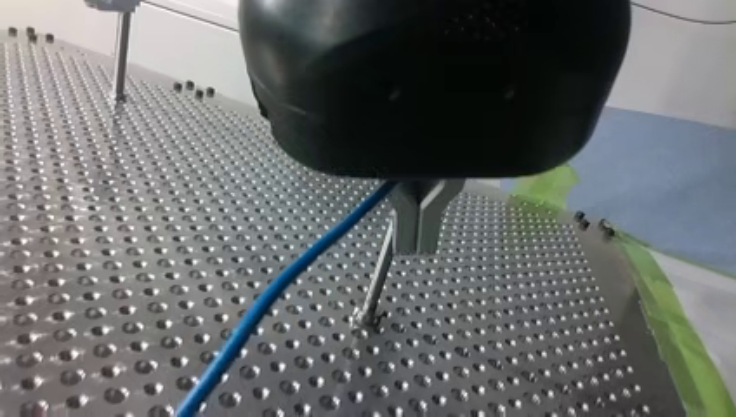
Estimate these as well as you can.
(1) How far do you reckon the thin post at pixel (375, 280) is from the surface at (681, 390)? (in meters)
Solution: ~0.219 meters.
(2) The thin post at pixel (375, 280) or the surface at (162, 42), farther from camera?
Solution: The surface at (162, 42).
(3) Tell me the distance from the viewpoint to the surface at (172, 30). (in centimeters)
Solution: ~116.7 centimeters.
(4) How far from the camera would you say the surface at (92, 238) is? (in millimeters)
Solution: ~313 millimeters.
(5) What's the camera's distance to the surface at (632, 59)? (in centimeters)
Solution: ~114.6 centimeters.
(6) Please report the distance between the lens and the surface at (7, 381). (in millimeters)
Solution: ~206 millimeters.
